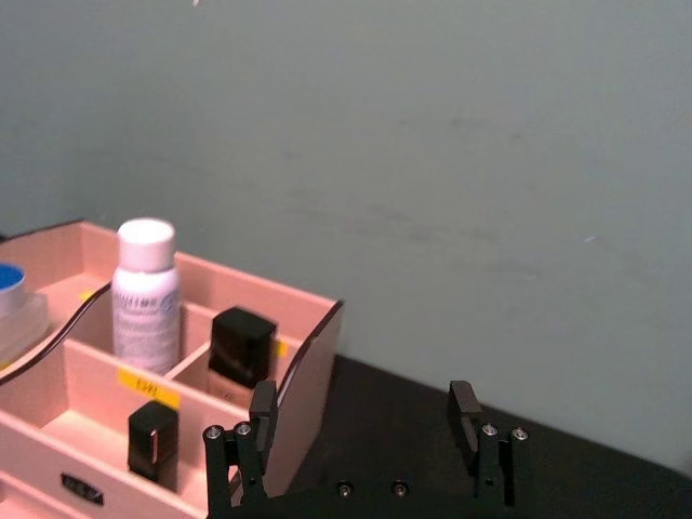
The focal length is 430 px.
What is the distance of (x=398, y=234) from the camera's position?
1.502 ft

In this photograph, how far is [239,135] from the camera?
1.578 ft

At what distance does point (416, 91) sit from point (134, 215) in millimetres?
397

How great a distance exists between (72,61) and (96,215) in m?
0.196

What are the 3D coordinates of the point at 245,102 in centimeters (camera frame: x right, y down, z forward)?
(-10.6, -17.3, 46.6)

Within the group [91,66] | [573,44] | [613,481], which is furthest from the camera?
[91,66]

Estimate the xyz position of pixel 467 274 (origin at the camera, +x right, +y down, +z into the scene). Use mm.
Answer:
(131, 15, 448)

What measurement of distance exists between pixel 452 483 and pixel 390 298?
0.196 m

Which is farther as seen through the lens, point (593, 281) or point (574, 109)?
point (593, 281)

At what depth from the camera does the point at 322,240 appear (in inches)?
19.27

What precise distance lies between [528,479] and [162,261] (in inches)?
9.58

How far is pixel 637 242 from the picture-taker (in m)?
0.388

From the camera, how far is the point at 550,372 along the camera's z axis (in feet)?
1.488

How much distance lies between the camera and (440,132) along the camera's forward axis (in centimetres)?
41.2

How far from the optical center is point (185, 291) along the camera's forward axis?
39.0 centimetres

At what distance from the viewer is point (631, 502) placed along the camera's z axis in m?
0.373

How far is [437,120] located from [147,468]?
1.194ft

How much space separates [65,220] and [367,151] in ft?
1.515

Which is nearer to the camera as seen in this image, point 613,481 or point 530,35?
point 530,35

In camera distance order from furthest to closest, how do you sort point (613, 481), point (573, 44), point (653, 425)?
point (653, 425) → point (613, 481) → point (573, 44)

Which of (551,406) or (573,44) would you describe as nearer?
(573,44)

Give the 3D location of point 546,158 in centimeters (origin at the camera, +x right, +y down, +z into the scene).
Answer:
(18.8, -9.4, 39.0)

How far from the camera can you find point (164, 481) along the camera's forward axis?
0.775ft
